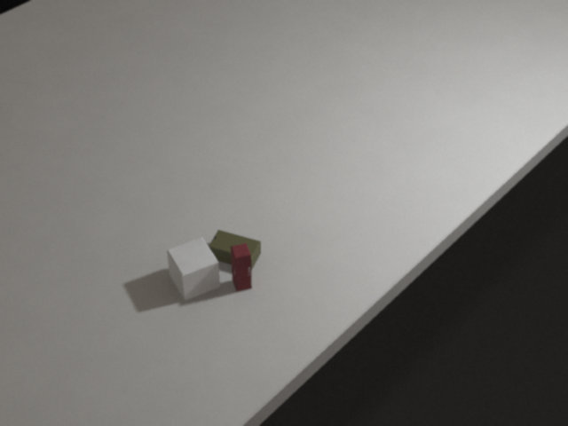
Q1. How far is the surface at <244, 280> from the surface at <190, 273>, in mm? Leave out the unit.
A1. 63

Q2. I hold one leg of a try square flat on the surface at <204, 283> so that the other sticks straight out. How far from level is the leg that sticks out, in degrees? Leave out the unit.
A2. 0

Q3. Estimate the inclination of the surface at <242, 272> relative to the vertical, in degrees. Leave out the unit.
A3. 0

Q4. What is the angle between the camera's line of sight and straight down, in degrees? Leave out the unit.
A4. 46

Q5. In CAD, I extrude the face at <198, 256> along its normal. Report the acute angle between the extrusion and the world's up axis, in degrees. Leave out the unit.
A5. 0

